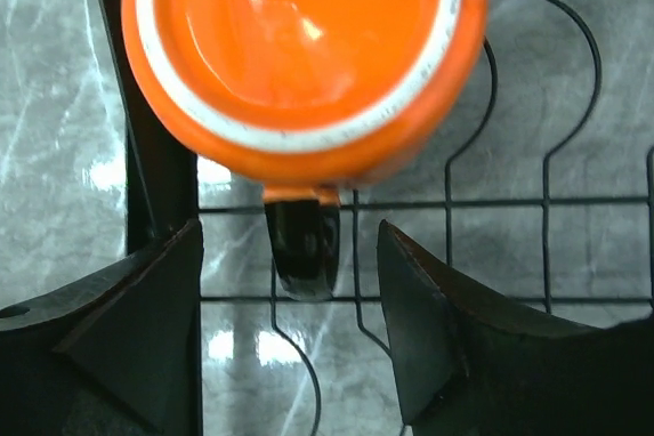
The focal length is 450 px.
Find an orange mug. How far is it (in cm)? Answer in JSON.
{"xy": [303, 41], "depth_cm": 9.7}
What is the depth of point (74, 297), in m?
0.09
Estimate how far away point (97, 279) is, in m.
0.10
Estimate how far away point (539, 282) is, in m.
0.19
